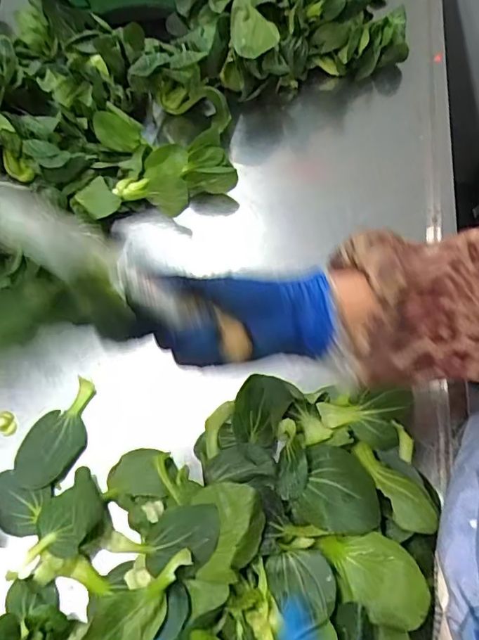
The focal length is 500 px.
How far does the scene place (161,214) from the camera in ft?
2.012

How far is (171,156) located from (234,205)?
97 mm

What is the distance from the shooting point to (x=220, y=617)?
14.90 inches

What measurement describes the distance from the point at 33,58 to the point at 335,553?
72.7 cm

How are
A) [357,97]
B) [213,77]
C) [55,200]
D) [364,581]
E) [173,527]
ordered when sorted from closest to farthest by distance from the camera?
1. [364,581]
2. [173,527]
3. [55,200]
4. [213,77]
5. [357,97]

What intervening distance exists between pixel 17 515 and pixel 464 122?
1.445m

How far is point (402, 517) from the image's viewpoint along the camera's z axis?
0.392m

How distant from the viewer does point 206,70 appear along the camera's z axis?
64.6 cm

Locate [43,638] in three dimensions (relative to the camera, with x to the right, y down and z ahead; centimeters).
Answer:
(-13.7, 22.4, 35.4)

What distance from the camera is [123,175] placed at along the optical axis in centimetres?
60.8

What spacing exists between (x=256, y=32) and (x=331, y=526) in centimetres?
59.2

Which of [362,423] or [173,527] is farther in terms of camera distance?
[362,423]

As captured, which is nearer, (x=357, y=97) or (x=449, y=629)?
(x=449, y=629)

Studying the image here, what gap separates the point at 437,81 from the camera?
0.731 metres

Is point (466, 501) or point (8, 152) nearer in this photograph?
point (466, 501)

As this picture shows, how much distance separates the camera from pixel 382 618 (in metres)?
0.339

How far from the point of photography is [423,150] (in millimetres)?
684

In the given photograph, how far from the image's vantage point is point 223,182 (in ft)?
2.010

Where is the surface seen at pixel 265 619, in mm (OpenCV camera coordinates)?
(19, 214, 360)

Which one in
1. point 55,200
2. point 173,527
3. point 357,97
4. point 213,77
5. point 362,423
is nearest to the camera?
point 173,527

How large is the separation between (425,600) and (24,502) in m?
0.323

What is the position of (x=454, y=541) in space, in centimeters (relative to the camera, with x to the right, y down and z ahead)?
(14.4, 14.9, 33.9)
